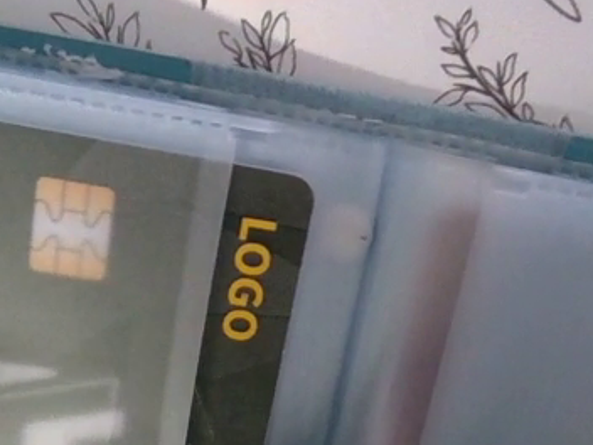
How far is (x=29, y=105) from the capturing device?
0.081m

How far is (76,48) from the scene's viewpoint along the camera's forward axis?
93 millimetres

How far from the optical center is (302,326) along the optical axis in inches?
3.36

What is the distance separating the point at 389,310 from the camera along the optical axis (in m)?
0.087

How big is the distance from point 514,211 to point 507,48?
0.74 inches

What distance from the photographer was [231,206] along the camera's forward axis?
8.1cm

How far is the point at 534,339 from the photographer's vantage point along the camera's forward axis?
85 mm

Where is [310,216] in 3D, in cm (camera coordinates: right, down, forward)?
(0.2, -0.1, 8.2)

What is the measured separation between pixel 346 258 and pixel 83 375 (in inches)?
1.36

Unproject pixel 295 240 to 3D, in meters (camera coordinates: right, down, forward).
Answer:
(0.000, 0.002, 0.083)

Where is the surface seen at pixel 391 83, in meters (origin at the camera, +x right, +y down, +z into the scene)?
(0.011, -0.016, 0.087)

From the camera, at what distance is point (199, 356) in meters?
0.085

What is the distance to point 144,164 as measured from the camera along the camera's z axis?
0.080 m

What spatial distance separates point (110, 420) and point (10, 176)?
3.1 centimetres

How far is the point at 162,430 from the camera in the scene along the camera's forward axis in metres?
0.087

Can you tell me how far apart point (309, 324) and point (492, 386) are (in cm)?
2.4

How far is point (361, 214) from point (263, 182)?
0.012 metres

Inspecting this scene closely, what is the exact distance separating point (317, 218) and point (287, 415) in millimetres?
25
